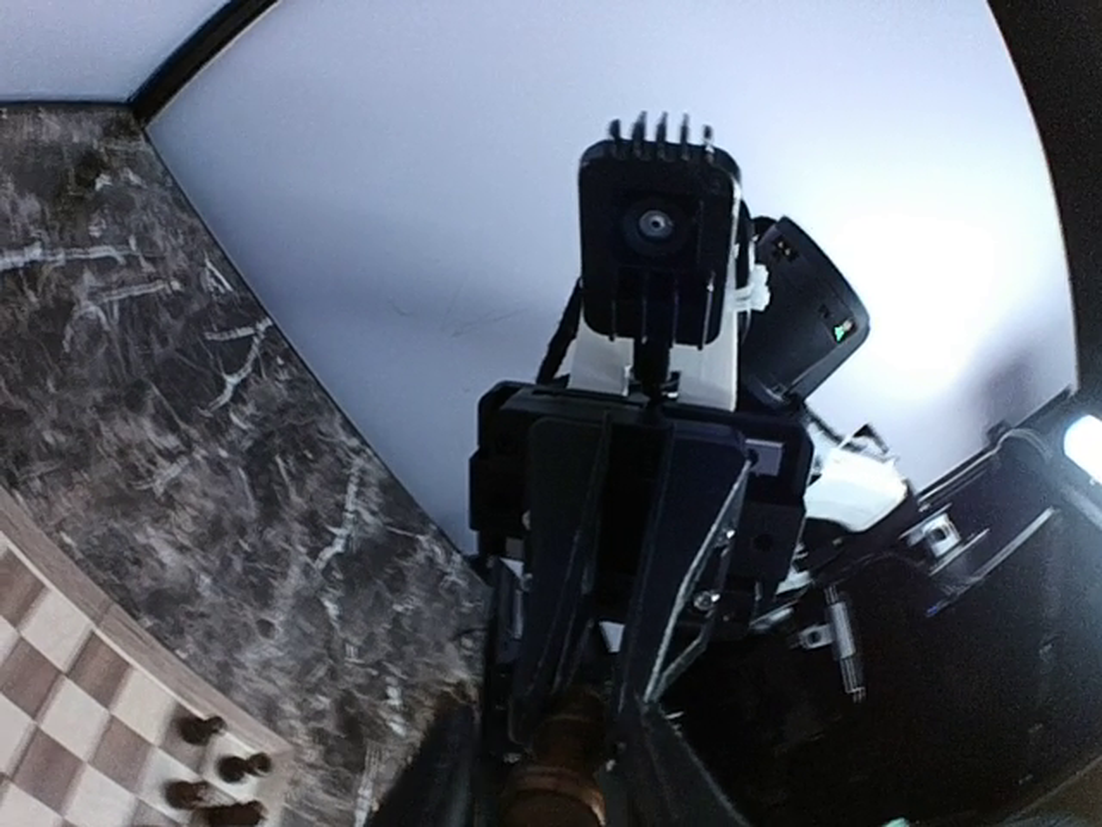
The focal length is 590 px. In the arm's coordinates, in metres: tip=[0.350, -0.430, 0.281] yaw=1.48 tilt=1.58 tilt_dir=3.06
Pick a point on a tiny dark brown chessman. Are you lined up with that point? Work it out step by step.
Tiny dark brown chessman: pixel (197, 731)
Spot straight below the gripper: (544, 731)
Error right in the picture ≈ 0.031 m, ignoring height (the point only appears left of the landing spot because of the viewpoint)
Error up in the picture ≈ 0.091 m
Picture right, in the arm's axes = (cos(yaw), sin(yaw)) = (cos(1.48), sin(1.48)) = (0.091, 0.996)
Picture up, in the arm's axes = (-sin(yaw), cos(yaw)) = (-0.996, 0.091)
Move = error right * picture right + error up * picture up = 0.031 * (0.091, 0.996) + 0.091 * (-0.996, 0.091) = (-0.088, 0.039) m
Target = tip + move = (0.350, -0.430) + (-0.088, 0.039) = (0.262, -0.391) m
Length of the move = sqrt((-0.088)^2 + 0.039^2) = 0.096 m
Lined up (within 0.02 m)? 0.096 >= 0.02, so no
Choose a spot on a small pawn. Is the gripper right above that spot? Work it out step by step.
Small pawn: pixel (181, 793)
Spot straight below the gripper: (544, 731)
Error right in the picture ≈ 0.039 m, ignoring height (the point only appears left of the landing spot because of the viewpoint)
Error up in the picture ≈ 0.057 m, ignoring height (the point only appears below the landing spot because of the viewpoint)
Picture right, in the arm's axes = (cos(yaw), sin(yaw)) = (cos(1.48), sin(1.48)) = (0.091, 0.996)
Picture up, in the arm's axes = (-sin(yaw), cos(yaw)) = (-0.996, 0.091)
Move = error right * picture right + error up * picture up = 0.039 * (0.091, 0.996) + 0.057 * (-0.996, 0.091) = (-0.053, 0.044) m
Target = tip + move = (0.350, -0.430) + (-0.053, 0.044) = (0.297, -0.386) m
Length of the move = sqrt((-0.053)^2 + 0.044^2) = 0.069 m
Lined up (within 0.02 m)? 0.069 >= 0.02, so no
